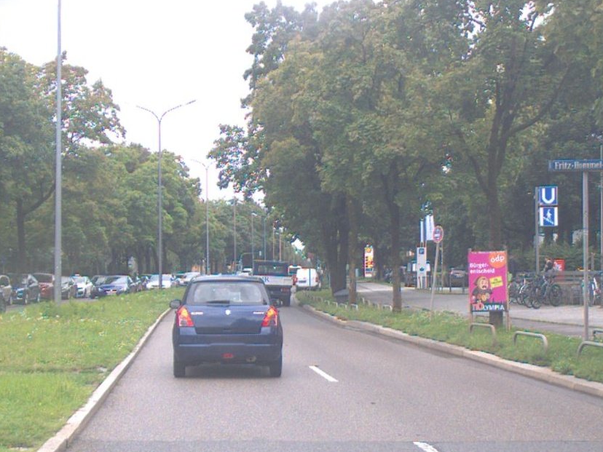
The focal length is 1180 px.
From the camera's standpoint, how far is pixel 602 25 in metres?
15.0

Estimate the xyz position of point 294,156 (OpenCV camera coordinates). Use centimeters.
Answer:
(-29, -267, 4754)

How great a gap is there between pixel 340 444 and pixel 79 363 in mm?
9407

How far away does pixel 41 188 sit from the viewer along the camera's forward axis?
252 ft

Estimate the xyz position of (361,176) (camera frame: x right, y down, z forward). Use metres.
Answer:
(1.74, -1.36, 34.14)

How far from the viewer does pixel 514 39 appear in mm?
23370

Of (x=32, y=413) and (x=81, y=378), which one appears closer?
(x=32, y=413)

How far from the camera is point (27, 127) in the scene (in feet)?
207

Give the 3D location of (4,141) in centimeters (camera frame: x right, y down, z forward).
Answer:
(-1499, -404, 5923)

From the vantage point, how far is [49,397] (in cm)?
1269

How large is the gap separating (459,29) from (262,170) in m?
28.3

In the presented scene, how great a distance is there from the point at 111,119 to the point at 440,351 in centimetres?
5541

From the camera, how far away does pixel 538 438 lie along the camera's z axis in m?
11.3

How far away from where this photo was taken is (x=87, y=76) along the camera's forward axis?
250 ft

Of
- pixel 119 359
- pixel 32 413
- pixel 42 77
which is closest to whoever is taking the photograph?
pixel 32 413

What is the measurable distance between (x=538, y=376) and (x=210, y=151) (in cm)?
4597

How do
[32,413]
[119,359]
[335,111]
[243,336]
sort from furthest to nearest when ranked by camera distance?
[335,111] > [119,359] > [243,336] > [32,413]

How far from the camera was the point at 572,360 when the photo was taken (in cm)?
1772

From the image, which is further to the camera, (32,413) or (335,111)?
(335,111)

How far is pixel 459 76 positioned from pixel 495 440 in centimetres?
1380

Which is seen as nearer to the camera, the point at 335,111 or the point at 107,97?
the point at 335,111

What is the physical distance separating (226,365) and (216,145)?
45.3 m

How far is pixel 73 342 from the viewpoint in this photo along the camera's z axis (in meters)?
22.2
